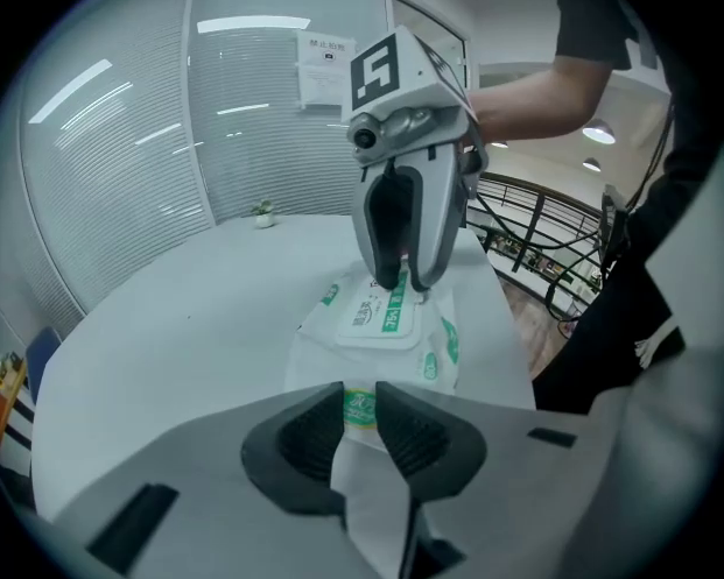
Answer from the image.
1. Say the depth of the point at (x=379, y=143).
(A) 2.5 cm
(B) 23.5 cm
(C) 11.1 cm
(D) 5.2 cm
C
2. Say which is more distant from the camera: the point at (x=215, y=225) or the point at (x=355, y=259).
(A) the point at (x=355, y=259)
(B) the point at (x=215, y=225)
B
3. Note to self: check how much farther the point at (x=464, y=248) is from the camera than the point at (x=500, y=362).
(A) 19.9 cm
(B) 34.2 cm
A
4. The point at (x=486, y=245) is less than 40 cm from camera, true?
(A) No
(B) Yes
A
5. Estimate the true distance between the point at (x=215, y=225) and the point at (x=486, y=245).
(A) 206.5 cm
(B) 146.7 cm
B
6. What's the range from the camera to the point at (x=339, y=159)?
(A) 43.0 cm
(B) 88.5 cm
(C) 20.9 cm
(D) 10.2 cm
B
